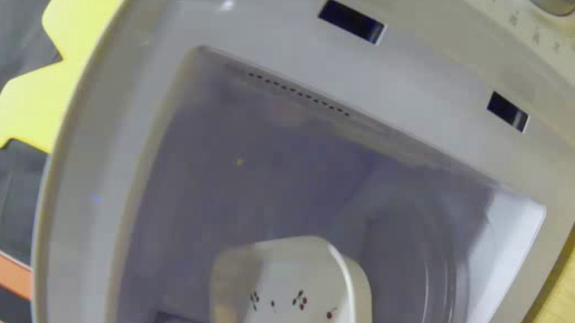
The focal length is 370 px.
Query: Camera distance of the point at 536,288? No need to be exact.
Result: It's 15 cm away.
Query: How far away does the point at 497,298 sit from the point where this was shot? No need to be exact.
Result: I'd say 15 cm.
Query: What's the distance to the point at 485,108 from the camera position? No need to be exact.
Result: Looks like 13 cm.
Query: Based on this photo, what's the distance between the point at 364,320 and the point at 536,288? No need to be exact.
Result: Approximately 11 cm.
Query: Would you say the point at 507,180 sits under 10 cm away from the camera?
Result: Nope
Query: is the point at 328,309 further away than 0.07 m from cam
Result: Yep
